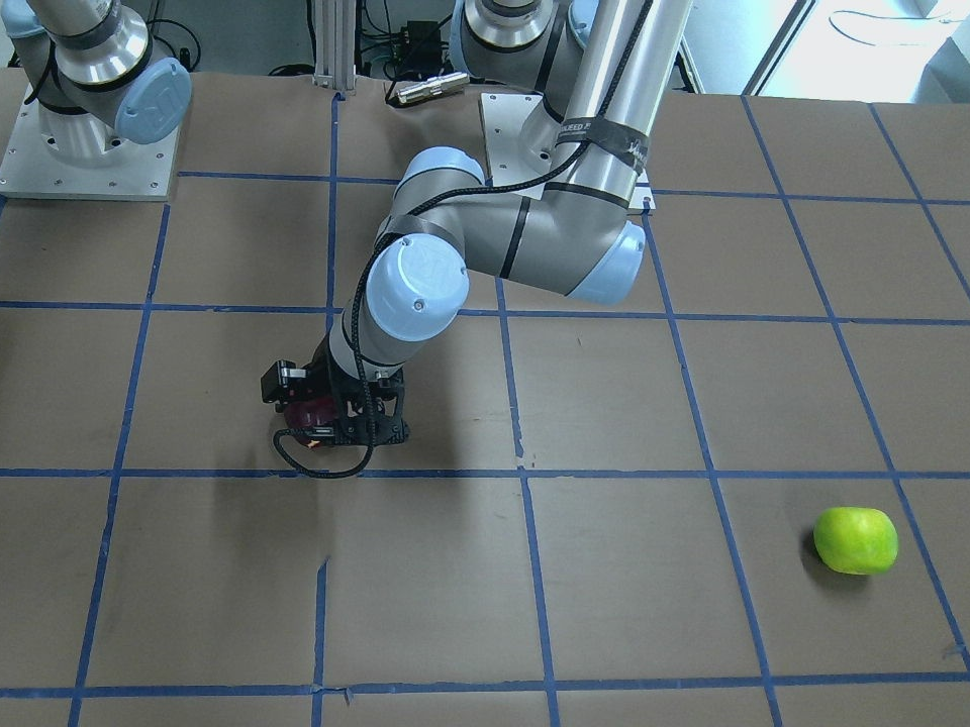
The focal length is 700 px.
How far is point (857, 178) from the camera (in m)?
1.151
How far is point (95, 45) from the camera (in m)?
0.798
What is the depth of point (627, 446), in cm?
88.9
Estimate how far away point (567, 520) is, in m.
0.838
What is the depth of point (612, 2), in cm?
58.3
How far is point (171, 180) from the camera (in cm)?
107.0
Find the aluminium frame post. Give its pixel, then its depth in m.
(333, 20), 1.089 m
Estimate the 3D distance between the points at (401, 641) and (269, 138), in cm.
79.0
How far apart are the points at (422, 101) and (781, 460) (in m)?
0.765
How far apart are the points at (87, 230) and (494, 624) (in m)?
0.775
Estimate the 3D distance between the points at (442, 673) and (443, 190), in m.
0.497
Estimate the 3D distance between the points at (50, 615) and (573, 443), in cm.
63.8
